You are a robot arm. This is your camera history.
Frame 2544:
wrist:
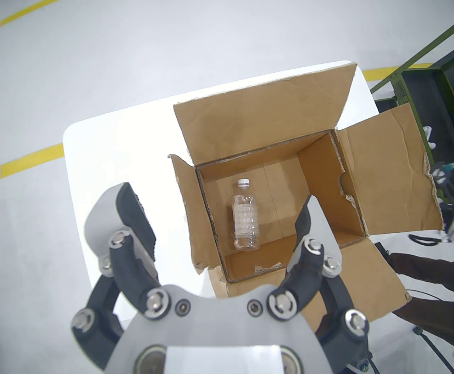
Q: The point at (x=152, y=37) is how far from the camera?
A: That's 121.9 centimetres.
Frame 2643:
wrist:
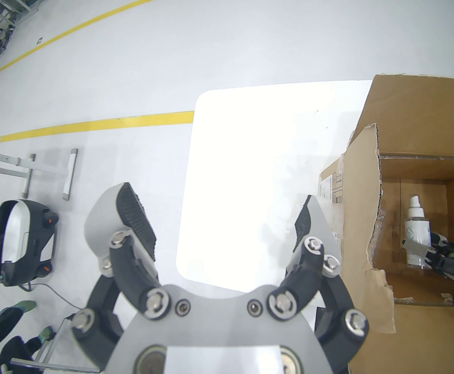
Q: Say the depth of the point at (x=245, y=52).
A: Roughly 125.3 centimetres.
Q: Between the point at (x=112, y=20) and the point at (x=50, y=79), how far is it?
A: About 103.6 centimetres, straight-line.
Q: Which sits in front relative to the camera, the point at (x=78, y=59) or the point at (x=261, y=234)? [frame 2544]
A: The point at (x=261, y=234) is nearer.
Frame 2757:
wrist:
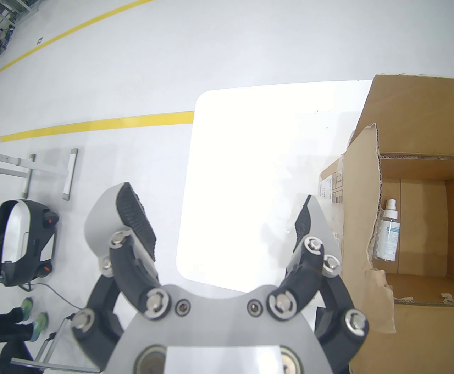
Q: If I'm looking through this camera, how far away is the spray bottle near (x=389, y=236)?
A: Roughly 34.6 centimetres from the viewpoint.
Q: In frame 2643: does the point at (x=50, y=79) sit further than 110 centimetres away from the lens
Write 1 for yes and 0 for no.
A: 1
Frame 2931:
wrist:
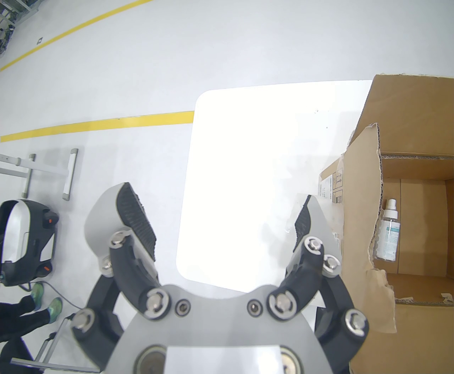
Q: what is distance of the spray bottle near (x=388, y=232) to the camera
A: It's roughly 34.8 centimetres from the lens.
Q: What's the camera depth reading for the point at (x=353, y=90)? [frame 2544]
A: Somewhere near 53.3 centimetres.
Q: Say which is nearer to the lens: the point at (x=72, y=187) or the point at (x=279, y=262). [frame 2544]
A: The point at (x=279, y=262) is in front.
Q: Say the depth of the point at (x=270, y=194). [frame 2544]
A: Maybe 49.2 centimetres.
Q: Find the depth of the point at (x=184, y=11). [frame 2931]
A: I'd say 148.0 centimetres.
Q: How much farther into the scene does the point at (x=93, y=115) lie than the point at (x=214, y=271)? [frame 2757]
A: The gap is 108.7 centimetres.
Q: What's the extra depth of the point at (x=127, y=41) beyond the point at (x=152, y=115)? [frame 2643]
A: Close to 23.0 centimetres.
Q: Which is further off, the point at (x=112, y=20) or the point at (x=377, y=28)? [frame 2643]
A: The point at (x=112, y=20), it's more distant.
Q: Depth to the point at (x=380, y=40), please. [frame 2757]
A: Close to 102.0 centimetres.
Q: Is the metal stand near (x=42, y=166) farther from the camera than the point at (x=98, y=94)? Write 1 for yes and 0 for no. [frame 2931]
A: 0
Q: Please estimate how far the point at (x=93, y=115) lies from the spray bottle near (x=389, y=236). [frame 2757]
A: Approximately 214.5 centimetres.
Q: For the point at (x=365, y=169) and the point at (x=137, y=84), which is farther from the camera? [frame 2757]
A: The point at (x=137, y=84) sits farther back.
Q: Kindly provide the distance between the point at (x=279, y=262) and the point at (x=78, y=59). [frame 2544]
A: I'd say 184.5 centimetres.
